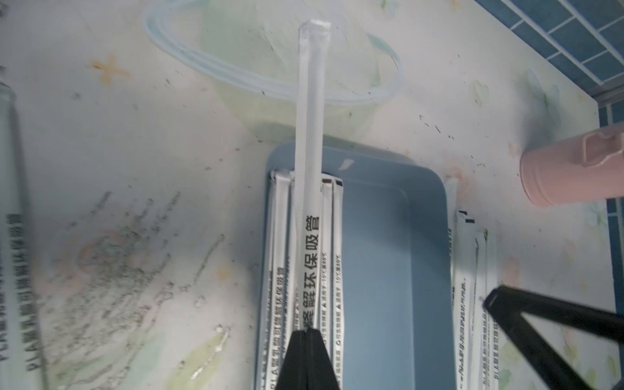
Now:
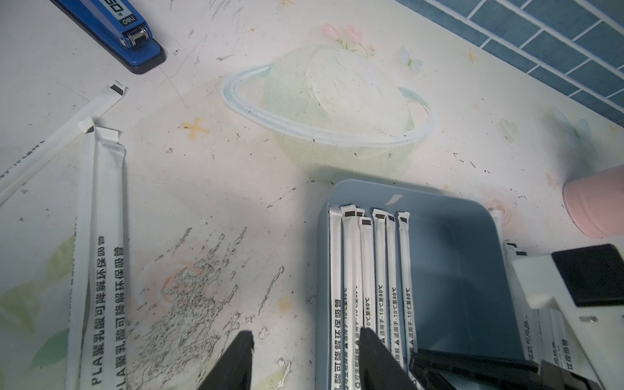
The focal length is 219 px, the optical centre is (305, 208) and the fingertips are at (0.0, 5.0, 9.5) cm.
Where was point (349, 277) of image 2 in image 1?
[293, 245]
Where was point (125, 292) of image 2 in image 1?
[29, 264]
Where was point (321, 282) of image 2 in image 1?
[266, 250]
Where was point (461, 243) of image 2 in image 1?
[413, 211]
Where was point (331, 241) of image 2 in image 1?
[277, 208]
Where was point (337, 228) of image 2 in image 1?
[283, 195]
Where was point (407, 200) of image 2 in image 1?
[360, 166]
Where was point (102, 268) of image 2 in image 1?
out of view
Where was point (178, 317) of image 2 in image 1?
[100, 289]
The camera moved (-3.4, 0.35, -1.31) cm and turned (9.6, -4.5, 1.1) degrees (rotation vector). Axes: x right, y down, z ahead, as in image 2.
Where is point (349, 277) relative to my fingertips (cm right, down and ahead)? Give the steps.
Match in image 1: (293, 245)
Lens distortion: small
With the camera's turn undone = (293, 245) rotated by (-9.6, 4.5, -1.1) degrees = (311, 284)
Shift in x = 311 - 349 = -38 px
Pixels from centre = 311 - 305 = 6 px
Depth = (focal length * move right - pixels from centre * move ahead) / shift = (219 * (-3.4) - 6 * (-1.31)) / (-38) = (-744.6 - (-7.86)) / (-38) = -736.74 / (-38) = 19.4 cm
Right of the camera: about 3.9 cm
Down from the camera: about 5.8 cm
Offset = (right, down, depth) - fingertips = (3.9, 5.8, 19.4) - (0.0, 5.0, 9.5) = (3.9, 0.8, 9.9) cm
Is that point where the fingertips would close? no
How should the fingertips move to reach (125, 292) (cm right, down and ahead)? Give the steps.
Match in image 1: (29, 264)
Lens distortion: small
With the camera's turn undone = (29, 264) rotated by (-9.6, 4.5, -1.1) degrees = (57, 303)
Shift in x = 57 - 125 = -68 px
Pixels from centre = 57 - 305 = -248 px
Depth = (focal length * move right - pixels from centre * move ahead) / shift = (219 * (-3.4) - (-248) * (-1.31)) / (-68) = (-744.6 - 324.88) / (-68) = -1069.48 / (-68) = 15.7 cm
Right of the camera: about -12.9 cm
Down from the camera: about 5.6 cm
Offset = (right, down, depth) - fingertips = (-12.9, 5.6, 15.7) - (0.0, 5.0, 9.5) = (-12.9, 0.6, 6.2) cm
Is that point where the fingertips would close? no
